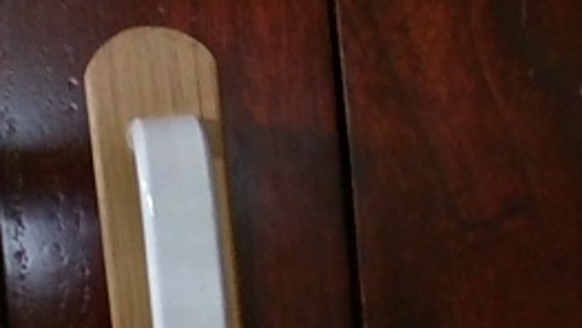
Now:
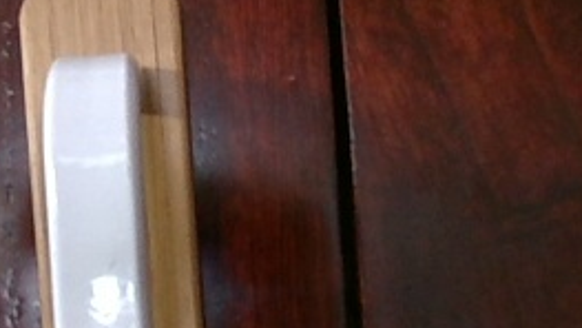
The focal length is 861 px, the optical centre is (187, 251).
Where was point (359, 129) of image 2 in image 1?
[358, 163]
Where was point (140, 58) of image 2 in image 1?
[193, 112]
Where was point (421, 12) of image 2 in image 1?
[405, 69]
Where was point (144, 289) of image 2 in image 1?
[217, 305]
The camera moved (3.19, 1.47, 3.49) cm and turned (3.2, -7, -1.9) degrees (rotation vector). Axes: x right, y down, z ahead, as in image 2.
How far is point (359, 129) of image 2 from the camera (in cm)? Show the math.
Match in image 1: (358, 163)
Lens distortion: small
With the camera's turn undone = (358, 163) rotated by (-3.2, 7, 1.9) degrees = (472, 217)
Parallax in x = 472 - 359 = 113 px
Pixels from centre = 472 - 187 = 285 px
Depth = (focal length * move right - pixels from centre * move ahead) / parallax = (861 * 3.19 - 285 * 3.49) / 113 = (2746.59 - 994.65) / 113 = 1751.94 / 113 = 15.5 cm
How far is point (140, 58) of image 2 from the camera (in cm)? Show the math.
Match in image 1: (193, 112)
Lens distortion: small
With the camera's turn undone = (193, 112) rotated by (-3.2, 7, 1.9) degrees = (302, 162)
Parallax in x = 302 - 140 = 162 px
Pixels from centre = 302 - 187 = 115 px
Depth = (focal length * move right - pixels from centre * move ahead) / parallax = (861 * 3.19 - 115 * 3.49) / 162 = (2746.59 - 401.35) / 162 = 2345.24 / 162 = 14.5 cm
